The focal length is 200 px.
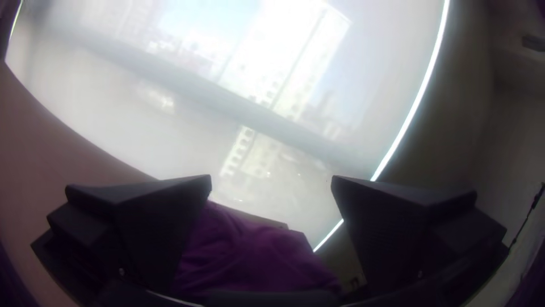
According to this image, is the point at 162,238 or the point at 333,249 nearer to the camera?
the point at 162,238

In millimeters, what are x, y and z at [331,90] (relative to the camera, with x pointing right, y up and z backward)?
(153, 105, -492)

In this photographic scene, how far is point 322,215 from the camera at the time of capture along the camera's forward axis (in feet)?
2.040

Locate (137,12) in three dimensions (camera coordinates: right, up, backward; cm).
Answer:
(-34.8, 30.2, -33.7)

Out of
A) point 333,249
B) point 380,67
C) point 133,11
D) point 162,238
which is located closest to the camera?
point 162,238

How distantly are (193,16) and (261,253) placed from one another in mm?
499

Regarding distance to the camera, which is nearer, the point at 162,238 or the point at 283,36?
the point at 162,238

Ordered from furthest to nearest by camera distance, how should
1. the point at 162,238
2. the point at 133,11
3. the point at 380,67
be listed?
the point at 380,67 → the point at 133,11 → the point at 162,238

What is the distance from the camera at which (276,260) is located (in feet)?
0.784

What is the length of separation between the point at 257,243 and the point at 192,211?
0.221 metres

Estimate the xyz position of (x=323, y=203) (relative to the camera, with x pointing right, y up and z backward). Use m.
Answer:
(0.168, -0.245, -0.605)

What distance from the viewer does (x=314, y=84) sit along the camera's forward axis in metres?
0.480

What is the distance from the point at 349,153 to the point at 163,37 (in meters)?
0.608

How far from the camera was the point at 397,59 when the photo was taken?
49.1cm

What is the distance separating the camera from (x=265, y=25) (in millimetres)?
418

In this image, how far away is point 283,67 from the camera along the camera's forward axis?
0.456 meters

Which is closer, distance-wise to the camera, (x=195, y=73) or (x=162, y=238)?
(x=162, y=238)

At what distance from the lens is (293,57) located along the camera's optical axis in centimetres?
45.2

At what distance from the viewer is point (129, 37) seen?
0.354 m

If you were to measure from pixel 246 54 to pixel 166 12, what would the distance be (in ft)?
0.779

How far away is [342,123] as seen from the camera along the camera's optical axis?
20.66 inches

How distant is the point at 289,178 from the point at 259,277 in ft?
1.177
